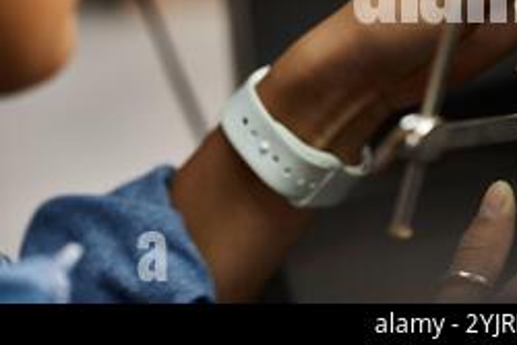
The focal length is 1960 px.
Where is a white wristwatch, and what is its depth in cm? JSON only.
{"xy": [286, 153], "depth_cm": 82.2}
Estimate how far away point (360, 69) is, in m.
0.805
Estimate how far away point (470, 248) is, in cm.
75.3
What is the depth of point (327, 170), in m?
0.821
